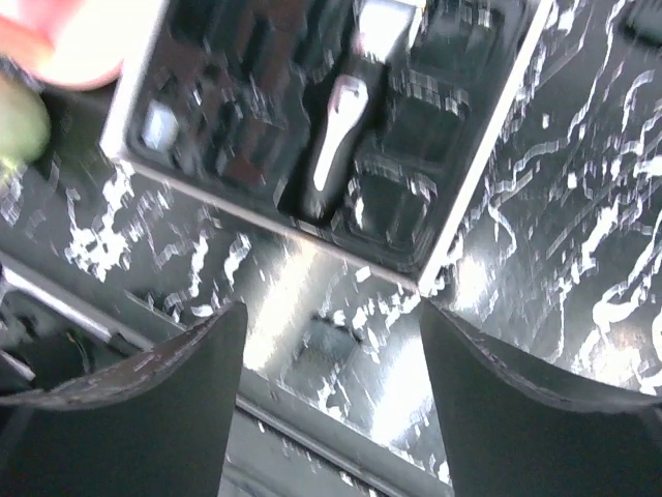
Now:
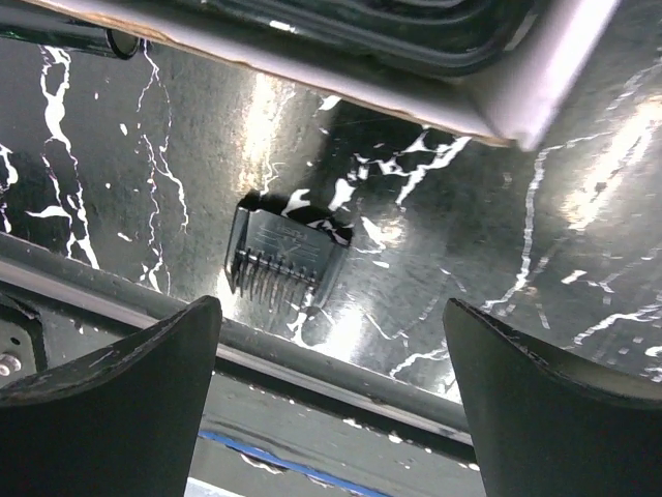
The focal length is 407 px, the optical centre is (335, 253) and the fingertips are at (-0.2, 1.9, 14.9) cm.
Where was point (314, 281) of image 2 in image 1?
[339, 364]
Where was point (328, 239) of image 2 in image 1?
[351, 340]
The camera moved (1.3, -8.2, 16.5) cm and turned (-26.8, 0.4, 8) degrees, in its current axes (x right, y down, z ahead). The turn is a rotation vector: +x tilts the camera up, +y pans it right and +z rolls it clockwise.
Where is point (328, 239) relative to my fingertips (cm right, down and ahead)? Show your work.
Same point in image 1: (351, 340)
Lens distortion: small
Without the rotation = (351, 340) rotated by (26.8, -0.4, -8) degrees = (347, 144)
Parallax in y = 144 - 239 = -95 px
Pixels from centre = 144 - 253 = -109 px
Depth = (focal length * move down - pixels from centre * move ahead) / parallax = (407 * (-8.2) - (-109) * 16.5) / (-95) = (-3337.4 - (-1798.5)) / (-95) = -1538.9 / (-95) = 16.2 cm
Right of the camera = (x - centre x) * depth / focal length = (328 - 335) * 16.2 / 407 = -0.3 cm
Down from the camera = (y - centre y) * depth / focal length = (239 - 253) * 16.2 / 407 = -0.6 cm
Offset = (right, down, depth) - fingertips = (-0.3, -0.6, 16.2) - (-0.2, 1.9, 14.9) = (-0.1, -2.5, 1.3) cm
Would closing now pinch that exact spot? no
